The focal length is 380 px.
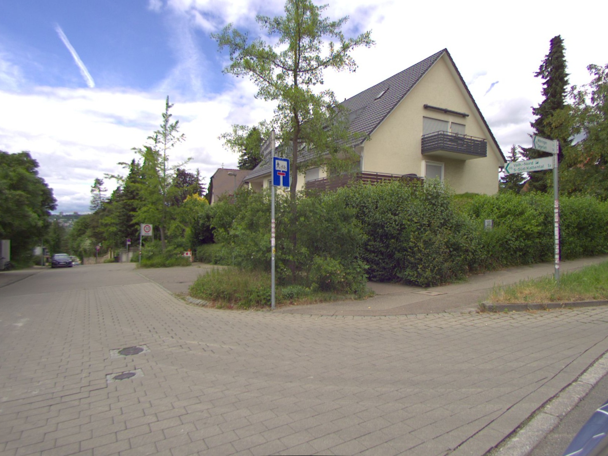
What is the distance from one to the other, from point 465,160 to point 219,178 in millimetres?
44276

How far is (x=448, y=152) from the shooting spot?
23312mm

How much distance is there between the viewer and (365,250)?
41.3 feet

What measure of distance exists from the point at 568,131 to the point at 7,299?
2972 centimetres

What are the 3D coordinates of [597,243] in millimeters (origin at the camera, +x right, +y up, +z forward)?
(13394, -665, 17139)

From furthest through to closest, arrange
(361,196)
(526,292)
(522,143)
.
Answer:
(522,143) > (361,196) > (526,292)

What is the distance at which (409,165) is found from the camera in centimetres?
2298

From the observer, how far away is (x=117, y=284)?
1420 centimetres

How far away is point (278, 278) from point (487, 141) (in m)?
20.5

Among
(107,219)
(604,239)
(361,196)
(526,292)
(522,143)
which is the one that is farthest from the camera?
(107,219)

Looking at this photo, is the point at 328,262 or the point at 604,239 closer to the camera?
the point at 328,262

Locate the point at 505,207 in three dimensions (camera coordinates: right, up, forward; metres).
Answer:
(7.05, 0.69, 13.12)

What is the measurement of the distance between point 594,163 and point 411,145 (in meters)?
12.9

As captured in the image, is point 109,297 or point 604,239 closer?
point 109,297

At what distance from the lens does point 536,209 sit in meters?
13.4

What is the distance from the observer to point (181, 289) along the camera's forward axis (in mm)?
11619

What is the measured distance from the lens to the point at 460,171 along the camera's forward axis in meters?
25.1

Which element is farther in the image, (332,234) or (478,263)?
(478,263)

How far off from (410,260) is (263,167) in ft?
16.0

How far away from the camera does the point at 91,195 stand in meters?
76.9

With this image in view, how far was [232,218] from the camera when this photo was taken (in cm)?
1080

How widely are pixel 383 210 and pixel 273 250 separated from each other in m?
4.02

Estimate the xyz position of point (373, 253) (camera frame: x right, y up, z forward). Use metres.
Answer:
(2.24, -0.80, 12.20)
